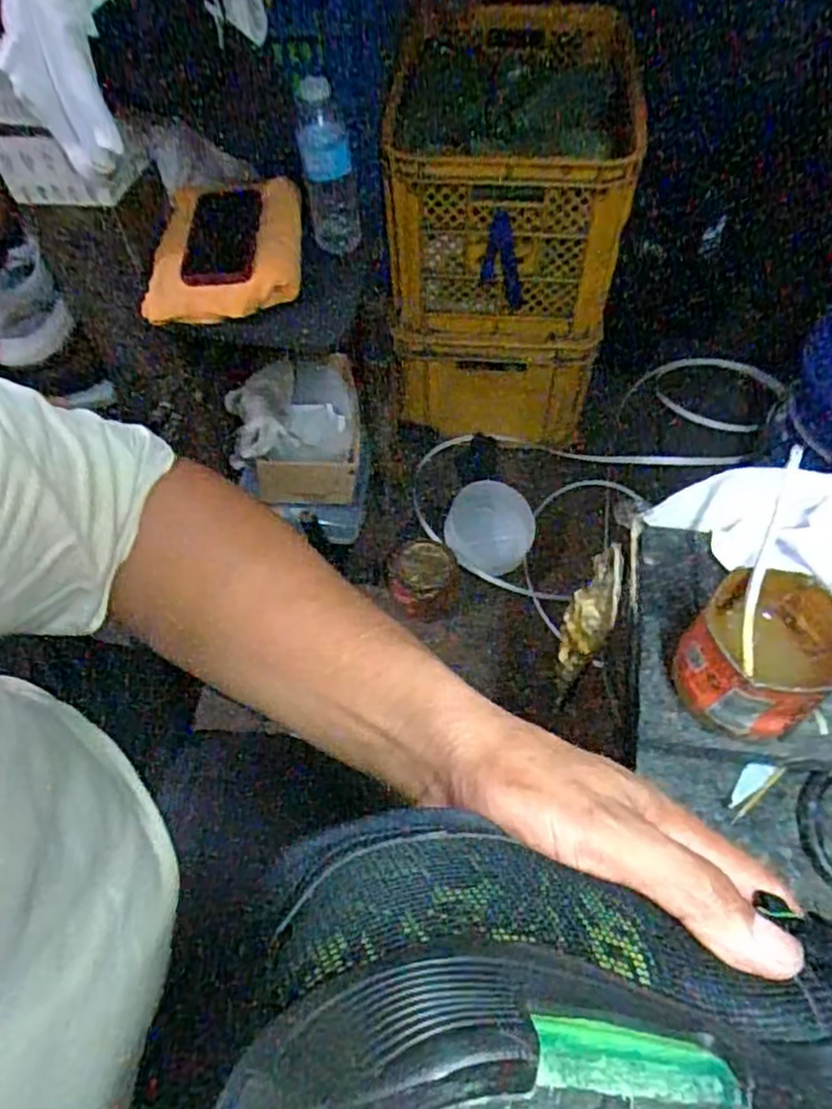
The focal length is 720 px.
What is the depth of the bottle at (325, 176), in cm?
80.9
